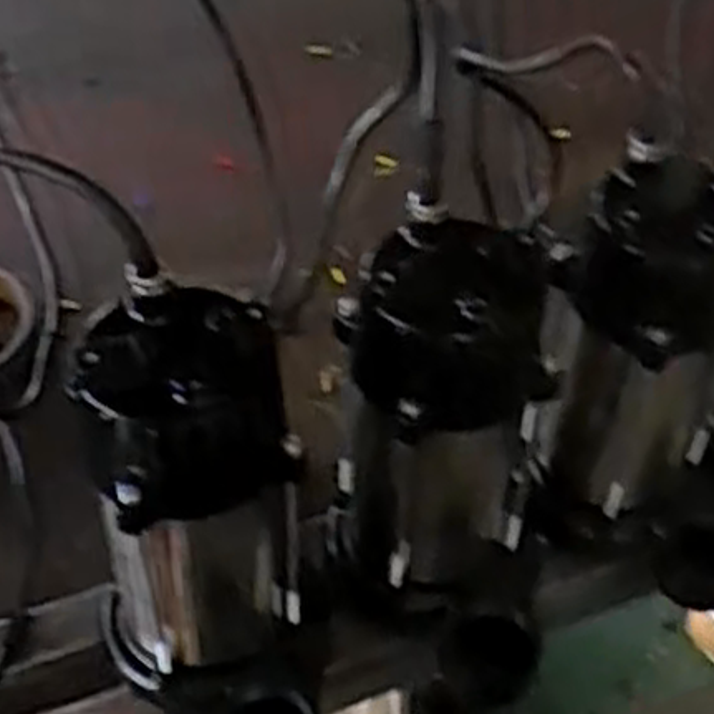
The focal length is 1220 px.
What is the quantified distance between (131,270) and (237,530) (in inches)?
7.15

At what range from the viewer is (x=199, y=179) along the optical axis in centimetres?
100.1

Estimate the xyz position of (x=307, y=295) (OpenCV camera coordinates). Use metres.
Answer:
(-0.034, -0.042, 0.866)

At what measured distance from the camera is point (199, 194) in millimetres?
1002

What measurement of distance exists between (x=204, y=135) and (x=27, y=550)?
408 millimetres

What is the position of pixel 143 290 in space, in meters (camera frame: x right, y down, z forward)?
(-0.093, -0.028, 0.544)

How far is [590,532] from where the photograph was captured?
0.736 meters

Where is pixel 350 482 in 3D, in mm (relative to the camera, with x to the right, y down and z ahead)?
(-4, 74, 715)

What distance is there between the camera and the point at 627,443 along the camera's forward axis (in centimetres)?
70.3

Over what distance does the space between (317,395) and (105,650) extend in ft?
0.779

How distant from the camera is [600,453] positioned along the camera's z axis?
2.394ft

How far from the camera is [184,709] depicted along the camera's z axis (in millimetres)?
655

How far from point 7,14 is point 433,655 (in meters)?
0.649

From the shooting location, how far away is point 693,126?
2.853 feet

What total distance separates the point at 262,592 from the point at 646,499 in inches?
9.18

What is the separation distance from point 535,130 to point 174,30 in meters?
0.303

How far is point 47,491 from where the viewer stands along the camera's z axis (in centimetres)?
73.1

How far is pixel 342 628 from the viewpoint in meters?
0.713
